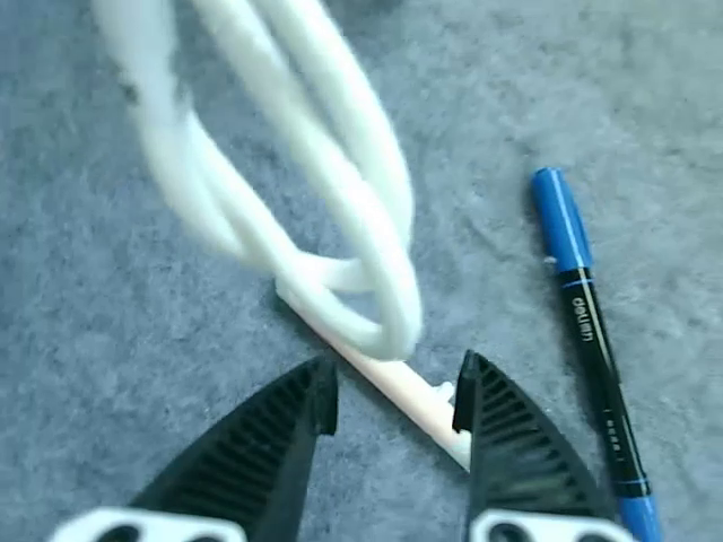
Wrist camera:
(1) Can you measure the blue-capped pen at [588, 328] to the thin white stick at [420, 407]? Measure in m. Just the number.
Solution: 0.062
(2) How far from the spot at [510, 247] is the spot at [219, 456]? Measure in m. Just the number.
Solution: 0.129
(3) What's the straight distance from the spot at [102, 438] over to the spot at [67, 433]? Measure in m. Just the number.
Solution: 0.011
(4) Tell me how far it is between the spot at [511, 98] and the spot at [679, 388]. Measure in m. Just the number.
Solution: 0.124
